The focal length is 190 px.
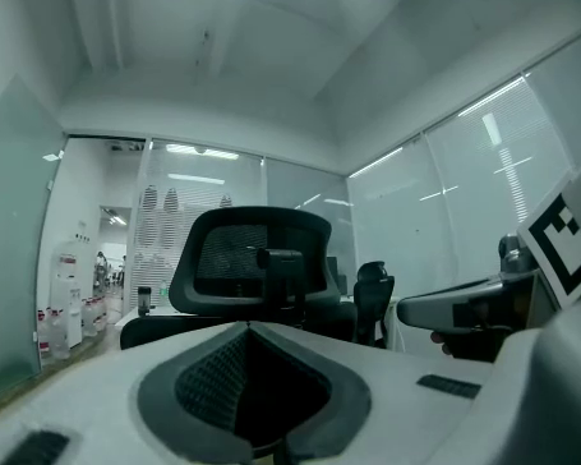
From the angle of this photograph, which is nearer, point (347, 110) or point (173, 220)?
point (173, 220)

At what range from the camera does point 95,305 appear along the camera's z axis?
1.828m

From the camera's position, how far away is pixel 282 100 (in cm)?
258.3

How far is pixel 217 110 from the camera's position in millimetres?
1971

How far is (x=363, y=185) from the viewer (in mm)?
2591

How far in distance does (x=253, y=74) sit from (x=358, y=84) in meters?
1.607

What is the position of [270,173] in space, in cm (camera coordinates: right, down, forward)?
(-22.4, -69.6, 219.0)

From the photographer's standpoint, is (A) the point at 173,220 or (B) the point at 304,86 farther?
(B) the point at 304,86

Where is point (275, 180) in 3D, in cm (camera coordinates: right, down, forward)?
(-16.7, -60.5, 220.7)

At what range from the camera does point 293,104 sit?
8.773 feet

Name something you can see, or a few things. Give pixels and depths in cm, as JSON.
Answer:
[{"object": "chair", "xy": [252, 259], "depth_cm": 32.5}]

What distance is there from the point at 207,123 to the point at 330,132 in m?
1.950

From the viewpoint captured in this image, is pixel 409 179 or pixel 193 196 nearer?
pixel 193 196

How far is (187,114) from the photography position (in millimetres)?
1757

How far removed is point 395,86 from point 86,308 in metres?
5.180

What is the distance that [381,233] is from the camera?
91.42 inches

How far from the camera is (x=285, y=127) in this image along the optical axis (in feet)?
8.095

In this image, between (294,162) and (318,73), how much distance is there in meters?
1.687
